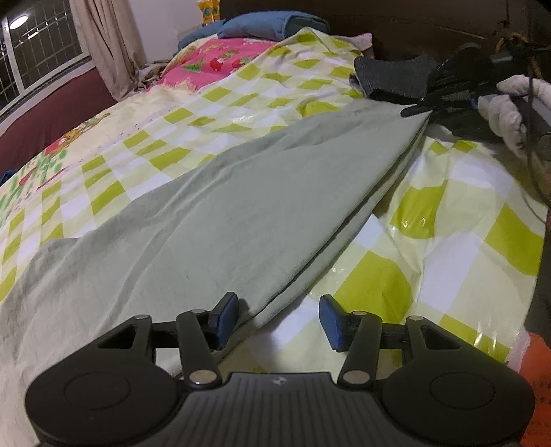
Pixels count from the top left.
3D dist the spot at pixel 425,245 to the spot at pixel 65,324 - 311 millimetres
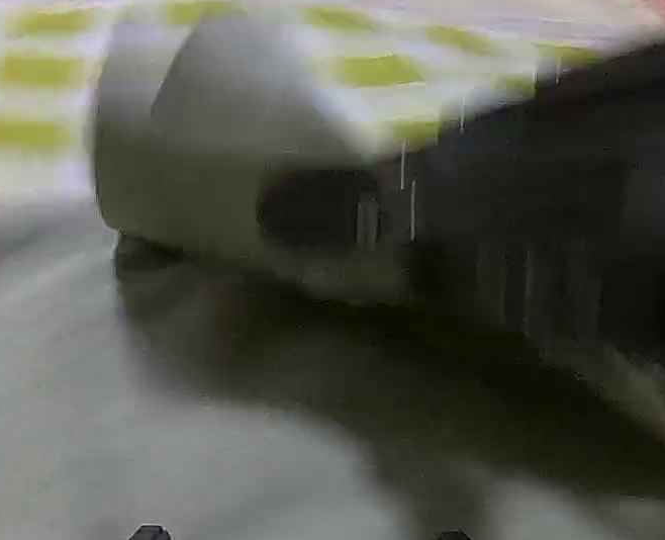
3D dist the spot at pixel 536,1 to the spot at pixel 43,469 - 756 millimetres
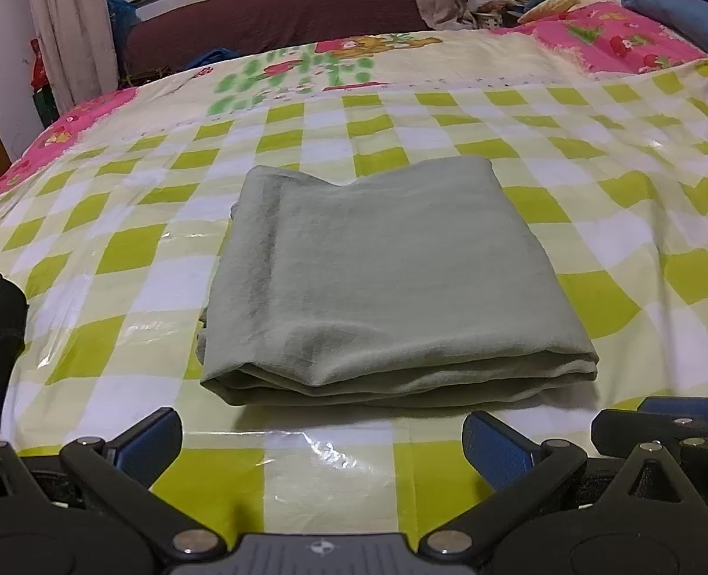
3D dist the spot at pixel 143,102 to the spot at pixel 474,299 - 1098 millimetres
